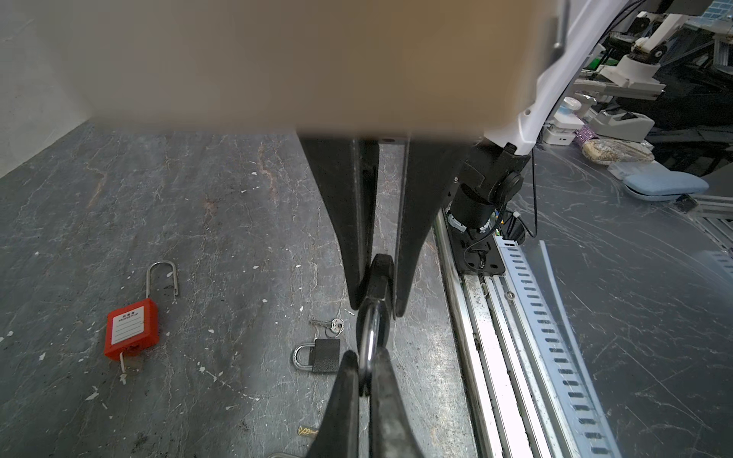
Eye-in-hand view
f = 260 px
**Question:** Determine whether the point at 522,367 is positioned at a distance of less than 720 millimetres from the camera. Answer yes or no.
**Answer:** yes

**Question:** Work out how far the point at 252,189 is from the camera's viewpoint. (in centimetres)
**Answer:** around 45.0 centimetres

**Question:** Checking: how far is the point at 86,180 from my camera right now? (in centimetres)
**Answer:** around 42.8 centimetres

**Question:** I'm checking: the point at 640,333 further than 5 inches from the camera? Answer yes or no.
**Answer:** yes

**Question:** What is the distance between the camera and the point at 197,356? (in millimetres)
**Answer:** around 276 millimetres

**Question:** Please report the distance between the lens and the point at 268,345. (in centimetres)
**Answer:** around 28.8 centimetres

